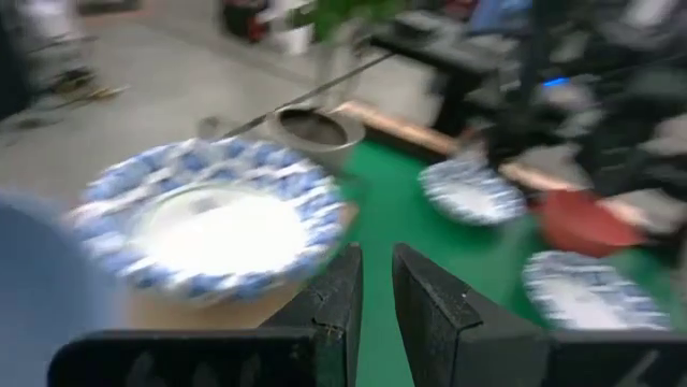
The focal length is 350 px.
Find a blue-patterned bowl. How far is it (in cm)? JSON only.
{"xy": [206, 219], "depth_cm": 29.5}
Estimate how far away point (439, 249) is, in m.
0.57
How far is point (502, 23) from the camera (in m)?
1.00
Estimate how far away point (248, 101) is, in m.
2.71
